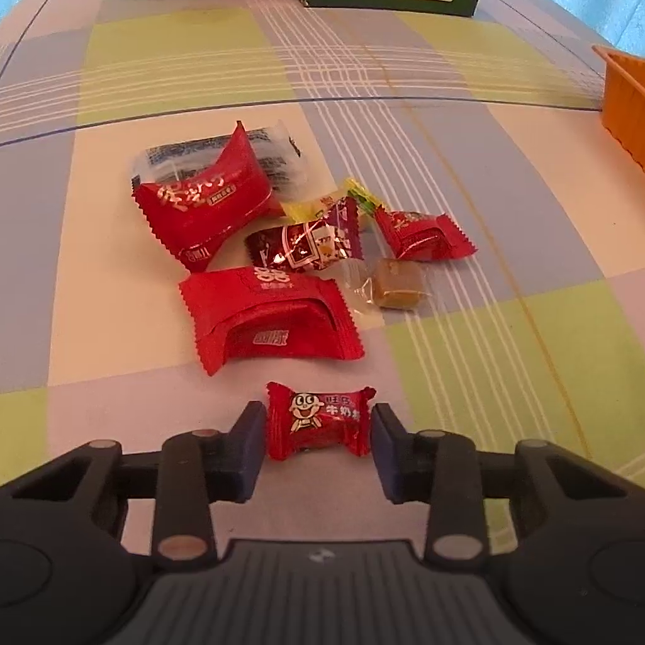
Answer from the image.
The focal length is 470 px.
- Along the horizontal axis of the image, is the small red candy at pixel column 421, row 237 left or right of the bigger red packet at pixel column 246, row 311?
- right
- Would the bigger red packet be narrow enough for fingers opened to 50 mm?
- yes
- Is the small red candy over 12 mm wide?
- yes
